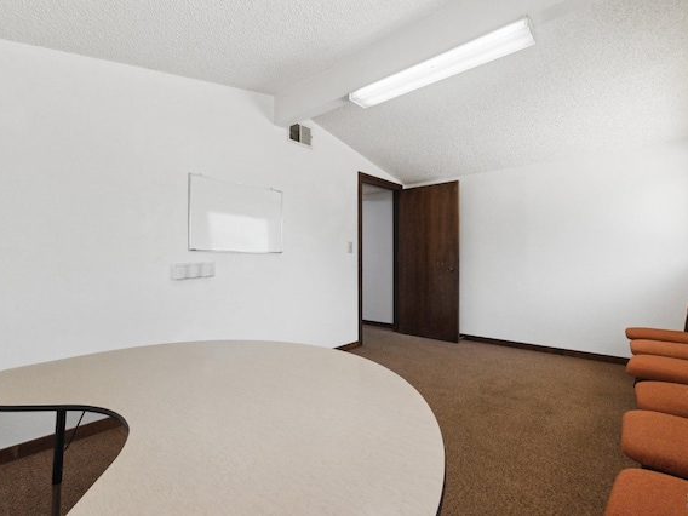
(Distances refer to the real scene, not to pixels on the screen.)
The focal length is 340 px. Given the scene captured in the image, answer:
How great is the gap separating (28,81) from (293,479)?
2678 millimetres

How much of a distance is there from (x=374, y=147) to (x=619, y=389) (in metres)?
3.41

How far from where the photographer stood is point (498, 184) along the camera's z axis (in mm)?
4480

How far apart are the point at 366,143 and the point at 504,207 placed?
1.99 meters

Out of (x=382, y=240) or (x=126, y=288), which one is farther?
(x=382, y=240)

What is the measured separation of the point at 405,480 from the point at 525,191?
442cm

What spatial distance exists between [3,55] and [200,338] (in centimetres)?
214

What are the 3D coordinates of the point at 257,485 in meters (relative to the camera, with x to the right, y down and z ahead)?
(-0.15, 0.40, 0.60)

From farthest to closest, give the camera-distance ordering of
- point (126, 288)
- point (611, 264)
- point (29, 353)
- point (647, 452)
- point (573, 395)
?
point (611, 264)
point (573, 395)
point (126, 288)
point (29, 353)
point (647, 452)

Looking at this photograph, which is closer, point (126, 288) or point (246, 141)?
point (126, 288)

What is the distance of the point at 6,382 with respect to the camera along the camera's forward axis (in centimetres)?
111

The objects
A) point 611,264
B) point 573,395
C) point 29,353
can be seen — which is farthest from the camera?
point 611,264

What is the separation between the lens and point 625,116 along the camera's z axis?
311cm

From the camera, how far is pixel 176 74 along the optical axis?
262cm

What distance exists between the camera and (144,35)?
210 cm

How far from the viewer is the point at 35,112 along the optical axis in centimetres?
202

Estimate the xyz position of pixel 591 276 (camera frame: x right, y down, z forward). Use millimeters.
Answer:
(2773, 209, 3832)

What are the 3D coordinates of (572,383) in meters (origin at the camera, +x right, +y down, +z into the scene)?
(2.09, 1.14, 3.13)

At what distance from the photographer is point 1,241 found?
1.91m

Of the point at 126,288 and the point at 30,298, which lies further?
the point at 126,288

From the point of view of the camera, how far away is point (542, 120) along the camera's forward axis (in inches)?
129

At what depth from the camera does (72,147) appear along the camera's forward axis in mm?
2141

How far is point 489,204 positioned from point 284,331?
3.16 metres
